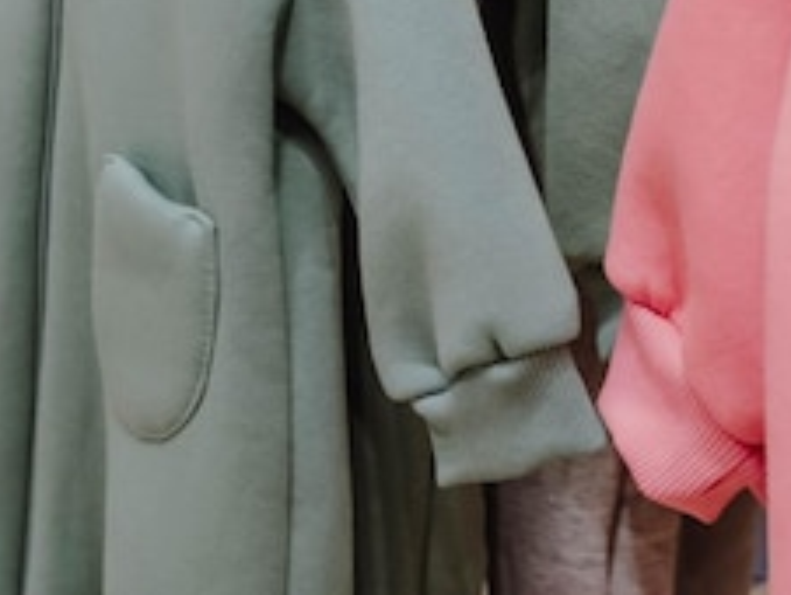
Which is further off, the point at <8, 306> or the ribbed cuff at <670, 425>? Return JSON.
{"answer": "point at <8, 306>"}
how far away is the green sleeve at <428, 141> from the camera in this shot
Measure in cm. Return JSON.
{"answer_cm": 101.8}
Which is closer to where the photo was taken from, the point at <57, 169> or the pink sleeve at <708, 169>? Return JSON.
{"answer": "pink sleeve at <708, 169>"}
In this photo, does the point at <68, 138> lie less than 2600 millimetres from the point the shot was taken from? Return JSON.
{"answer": true}
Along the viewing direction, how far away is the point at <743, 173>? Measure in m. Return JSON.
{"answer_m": 0.954}
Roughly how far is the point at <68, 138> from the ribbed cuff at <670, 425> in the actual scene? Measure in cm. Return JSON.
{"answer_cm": 27.8}
